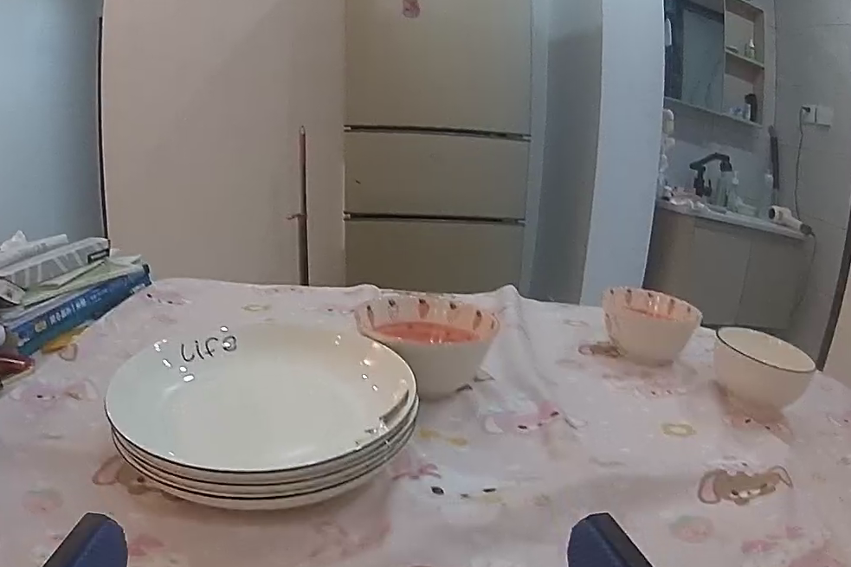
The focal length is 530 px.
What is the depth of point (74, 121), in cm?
333.5
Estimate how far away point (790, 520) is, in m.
0.259
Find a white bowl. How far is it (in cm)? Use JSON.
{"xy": [650, 327], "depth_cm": 47.5}
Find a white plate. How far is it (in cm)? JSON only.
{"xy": [261, 397], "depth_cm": 40.4}
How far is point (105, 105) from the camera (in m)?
1.692
